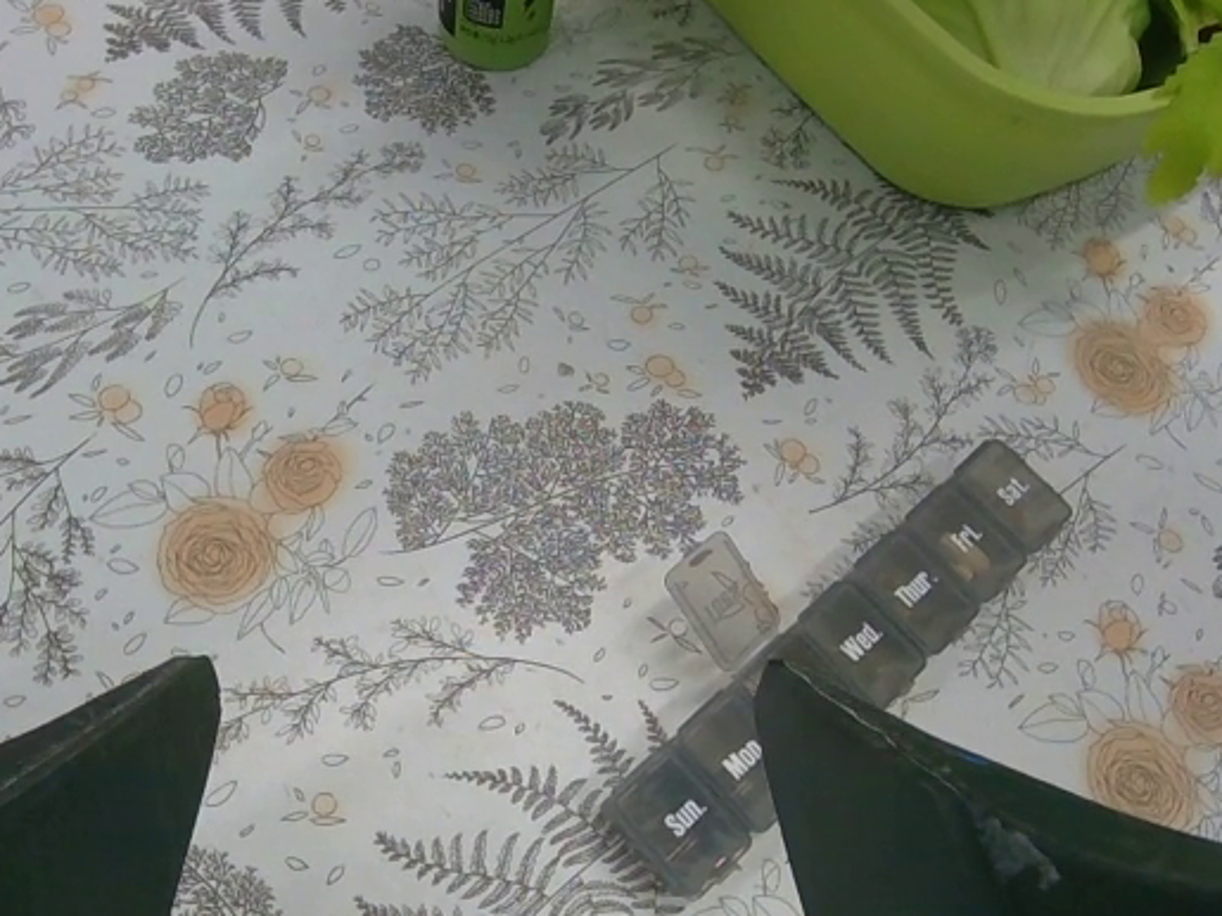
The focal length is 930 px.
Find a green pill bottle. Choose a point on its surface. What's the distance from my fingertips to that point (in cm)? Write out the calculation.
Where the fingertips would meet: at (487, 683), depth ≈ 14.9 cm
Green pill bottle: at (497, 29), depth ≈ 38.4 cm
Ahead = object depth − fingertip depth = 38.4 − 14.9 = 23.5 cm
Right of the fingertips ≈ 0.2 cm
Down from the fingertips ≈ -24.3 cm
Total distance = √(ahead² + right² + down²) = √(23.5² + 0.2² + (-24.3)²) = 33.8 cm
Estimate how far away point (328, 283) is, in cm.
35.8
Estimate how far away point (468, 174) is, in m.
0.383
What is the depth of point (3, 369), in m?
0.333
